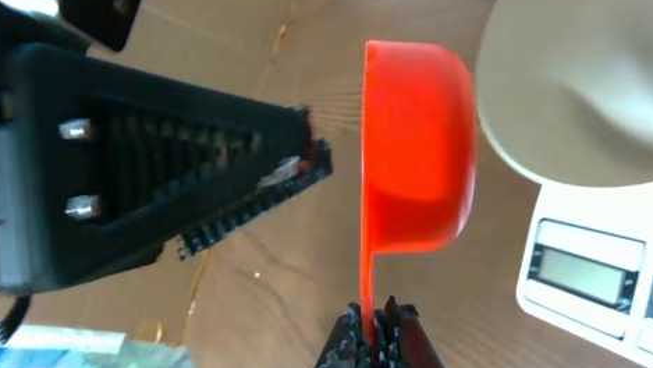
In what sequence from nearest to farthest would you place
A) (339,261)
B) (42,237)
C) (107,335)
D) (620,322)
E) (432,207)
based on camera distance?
(432,207) → (42,237) → (620,322) → (339,261) → (107,335)

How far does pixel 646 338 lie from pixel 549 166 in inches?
4.08

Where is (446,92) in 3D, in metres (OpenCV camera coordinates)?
(0.027, -0.020, 0.100)

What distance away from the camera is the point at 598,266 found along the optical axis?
0.789ft

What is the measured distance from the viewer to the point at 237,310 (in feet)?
2.36

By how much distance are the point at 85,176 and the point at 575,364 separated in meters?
0.27

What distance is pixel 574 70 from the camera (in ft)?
0.84

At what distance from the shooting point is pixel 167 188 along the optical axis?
13.1cm

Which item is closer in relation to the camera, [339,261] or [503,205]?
[503,205]

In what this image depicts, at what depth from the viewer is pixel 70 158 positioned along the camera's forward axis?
0.12 m

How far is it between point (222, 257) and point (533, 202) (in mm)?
644

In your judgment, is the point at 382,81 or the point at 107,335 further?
the point at 107,335

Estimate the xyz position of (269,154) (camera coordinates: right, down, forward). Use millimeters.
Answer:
(-16, -9, 135)

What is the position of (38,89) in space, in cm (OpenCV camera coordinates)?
(-7.3, -2.4, 12.1)

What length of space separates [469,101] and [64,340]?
94.9 centimetres

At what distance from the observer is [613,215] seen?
0.24 m

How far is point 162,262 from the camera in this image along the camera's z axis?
90.3 centimetres

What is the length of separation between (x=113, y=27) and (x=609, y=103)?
0.25 meters

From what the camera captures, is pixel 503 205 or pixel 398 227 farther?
pixel 503 205

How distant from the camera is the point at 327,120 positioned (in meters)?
0.63

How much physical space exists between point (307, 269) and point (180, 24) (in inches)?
21.59

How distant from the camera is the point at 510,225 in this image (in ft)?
1.06

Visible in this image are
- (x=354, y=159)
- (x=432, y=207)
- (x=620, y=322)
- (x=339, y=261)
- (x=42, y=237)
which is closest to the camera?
(x=432, y=207)
